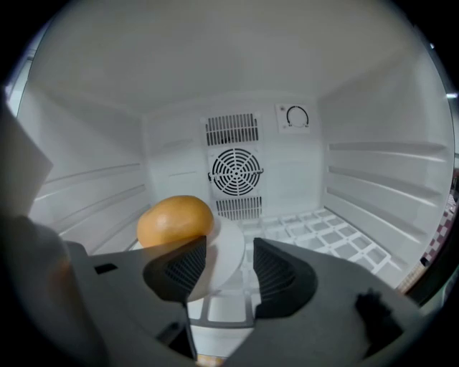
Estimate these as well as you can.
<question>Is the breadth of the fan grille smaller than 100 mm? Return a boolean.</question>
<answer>True</answer>
